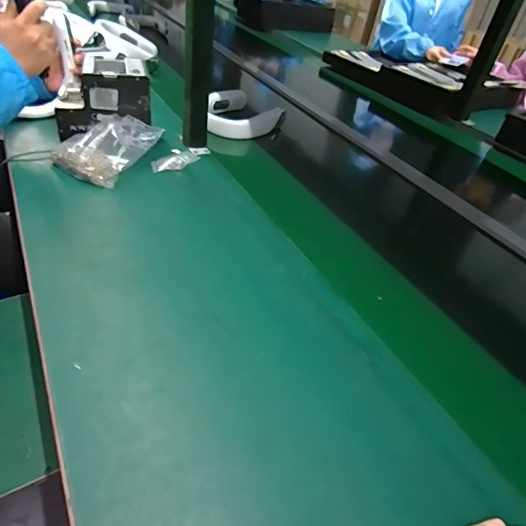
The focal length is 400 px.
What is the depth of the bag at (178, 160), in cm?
81.0
